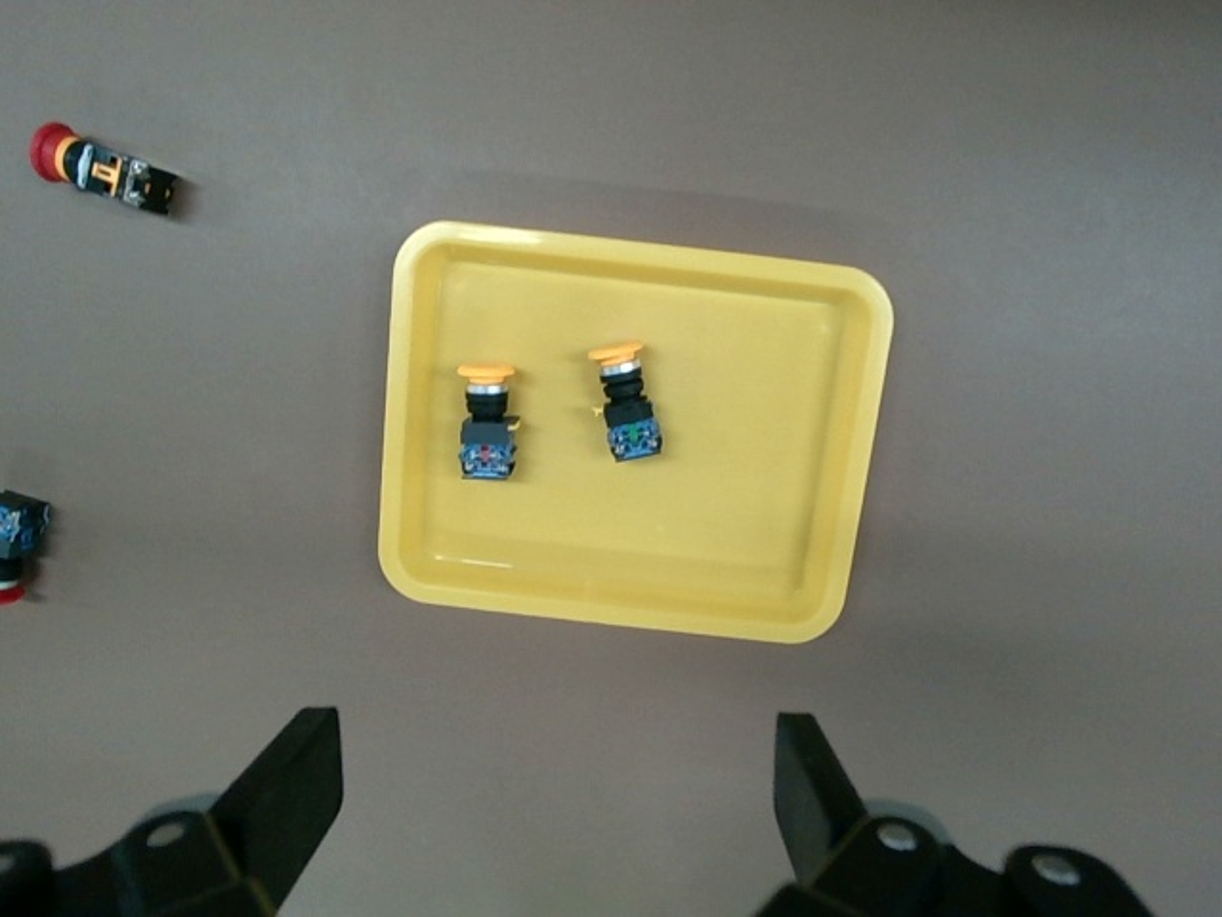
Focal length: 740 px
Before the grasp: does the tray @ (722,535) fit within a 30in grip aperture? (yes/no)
Yes
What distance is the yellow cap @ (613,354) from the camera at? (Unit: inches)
Measured from the camera, the yellow cap @ (613,354) is 19.6in away.
